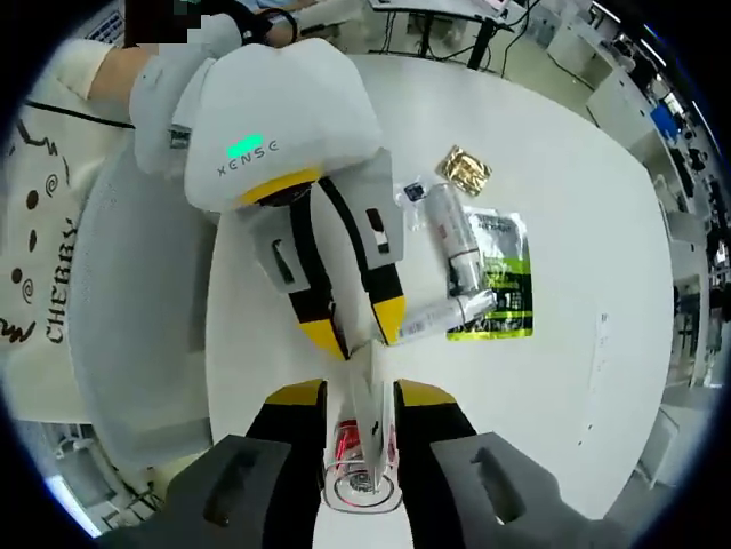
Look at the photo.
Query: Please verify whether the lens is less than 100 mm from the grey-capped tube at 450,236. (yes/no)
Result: no
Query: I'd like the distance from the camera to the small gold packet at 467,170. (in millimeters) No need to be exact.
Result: about 274 mm
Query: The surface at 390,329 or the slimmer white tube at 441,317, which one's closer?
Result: the surface at 390,329
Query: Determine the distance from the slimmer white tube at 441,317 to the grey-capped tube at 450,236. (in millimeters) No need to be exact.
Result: about 89 mm
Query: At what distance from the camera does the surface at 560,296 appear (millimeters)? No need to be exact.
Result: about 248 mm
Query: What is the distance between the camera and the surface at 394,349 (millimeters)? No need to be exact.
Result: about 247 mm
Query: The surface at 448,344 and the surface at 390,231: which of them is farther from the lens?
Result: the surface at 448,344
